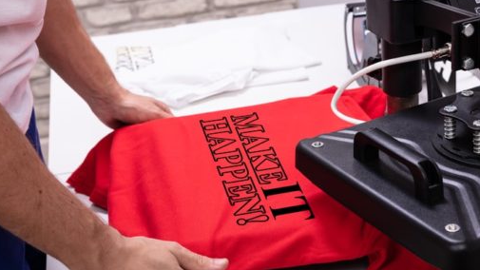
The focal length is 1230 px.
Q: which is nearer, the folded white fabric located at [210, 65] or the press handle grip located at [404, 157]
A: the press handle grip
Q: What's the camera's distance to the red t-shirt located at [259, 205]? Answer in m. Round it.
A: 1.5 metres
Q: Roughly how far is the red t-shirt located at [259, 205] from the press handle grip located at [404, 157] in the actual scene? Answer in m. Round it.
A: 0.2 metres
